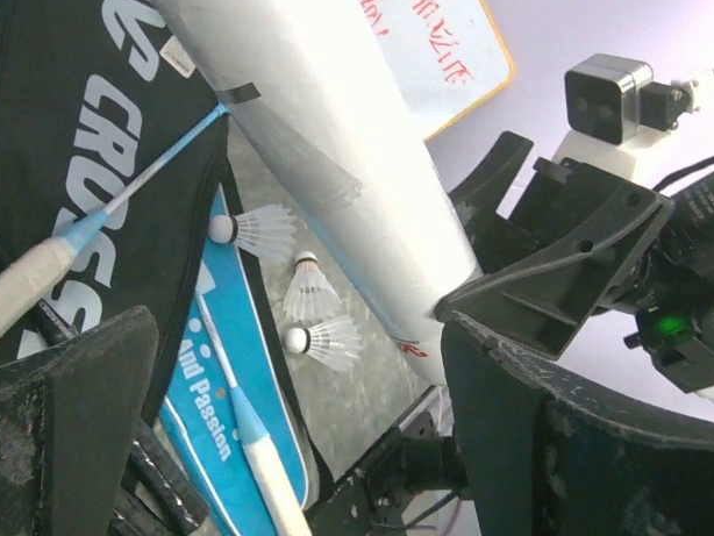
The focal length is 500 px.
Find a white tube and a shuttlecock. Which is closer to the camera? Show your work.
White tube: pixel (275, 35), depth: about 16.5 cm
Shuttlecock: pixel (261, 230), depth: about 48.6 cm
Comparison: 16.5 < 48.6
Closer: white tube
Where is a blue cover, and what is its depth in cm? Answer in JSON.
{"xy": [195, 414], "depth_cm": 40.5}
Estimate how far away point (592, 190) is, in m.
0.279
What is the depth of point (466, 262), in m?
0.251
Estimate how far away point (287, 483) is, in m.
0.430
